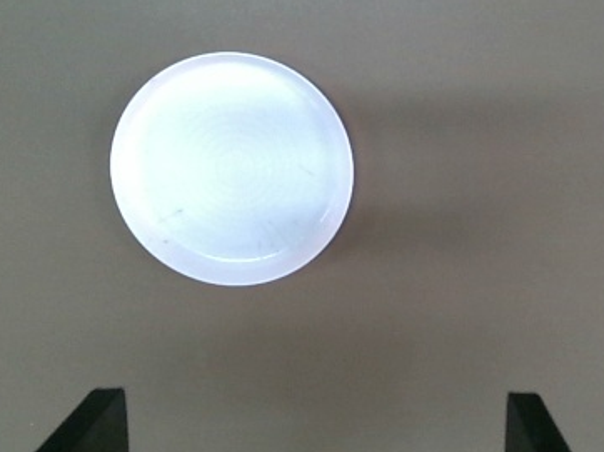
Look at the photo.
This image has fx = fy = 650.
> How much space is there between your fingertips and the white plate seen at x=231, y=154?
My estimate: 36.5 cm.
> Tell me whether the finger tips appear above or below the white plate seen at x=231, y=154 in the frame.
In the frame, the finger tips are below the white plate seen at x=231, y=154.
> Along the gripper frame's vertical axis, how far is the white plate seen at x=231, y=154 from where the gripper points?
Go 3.4 cm up.
